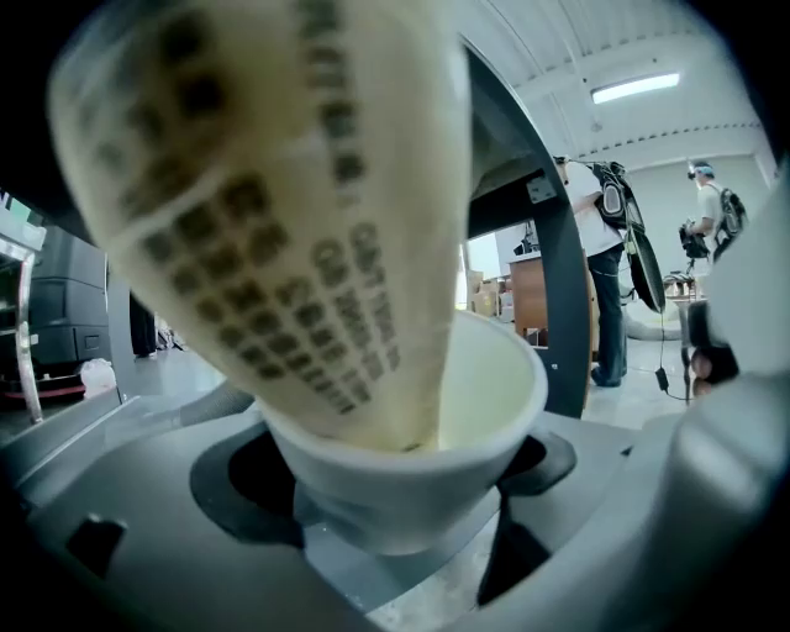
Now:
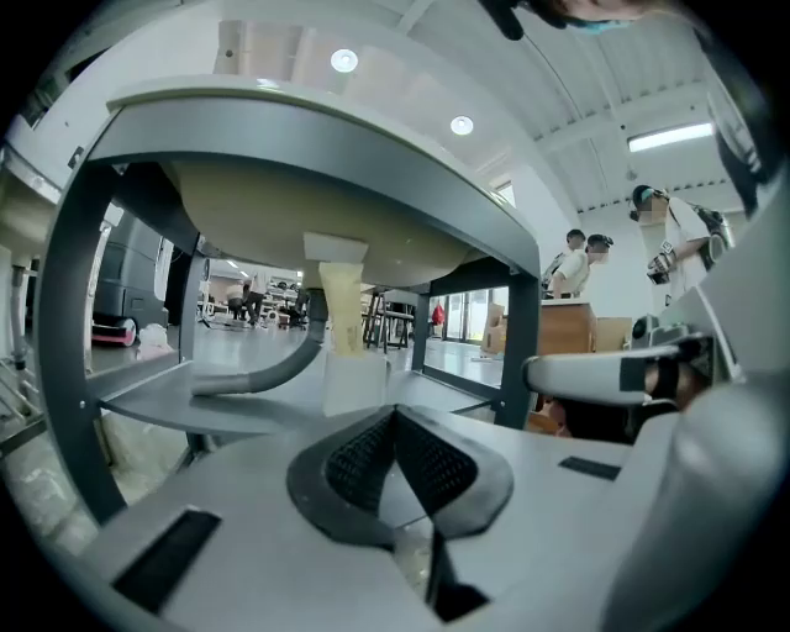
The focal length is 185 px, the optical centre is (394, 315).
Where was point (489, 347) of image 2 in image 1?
[475, 314]
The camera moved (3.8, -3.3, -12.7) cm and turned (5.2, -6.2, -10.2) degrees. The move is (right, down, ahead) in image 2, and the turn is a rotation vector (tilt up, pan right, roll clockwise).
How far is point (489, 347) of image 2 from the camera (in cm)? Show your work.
In image 1: (475, 314)
Lens distortion: small
Without the rotation = (475, 314) rotated by (-5.2, 6.2, 10.2) degrees = (498, 348)
Shift in x = 498 − 489 = 9 px, too small to triangulate
Depth ≈ 323.0 cm
